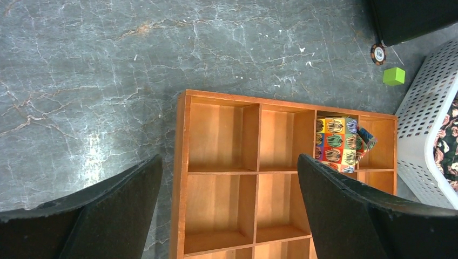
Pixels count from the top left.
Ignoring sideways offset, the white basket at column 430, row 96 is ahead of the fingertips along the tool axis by 199 millimetres.
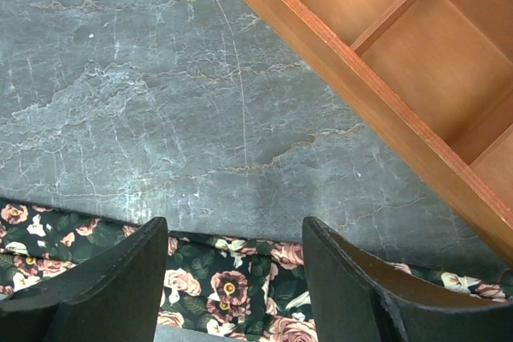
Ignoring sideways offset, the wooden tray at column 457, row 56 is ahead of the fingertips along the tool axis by 120 millimetres.
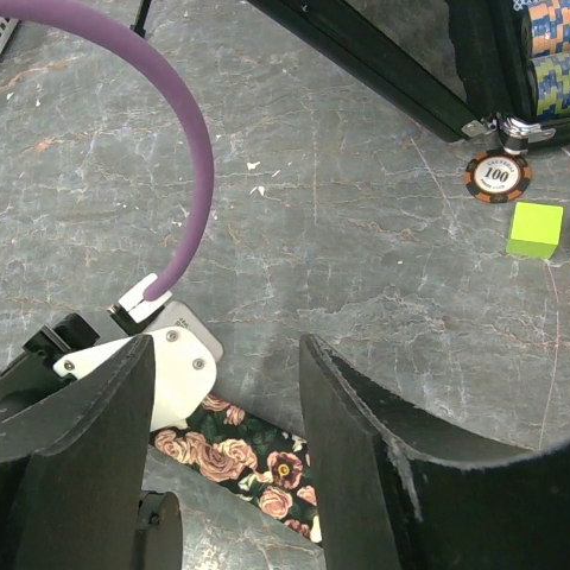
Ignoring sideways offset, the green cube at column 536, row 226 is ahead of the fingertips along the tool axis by 137 millimetres.
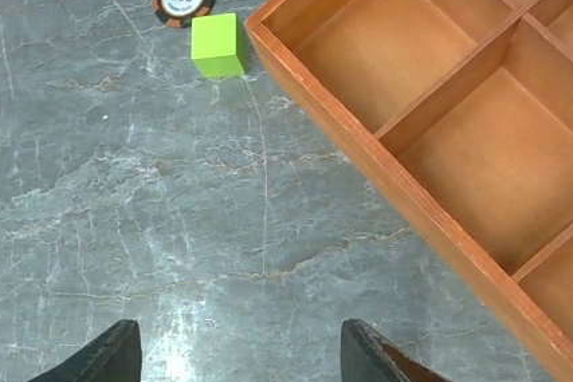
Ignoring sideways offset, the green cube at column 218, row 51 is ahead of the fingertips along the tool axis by 202 millimetres.
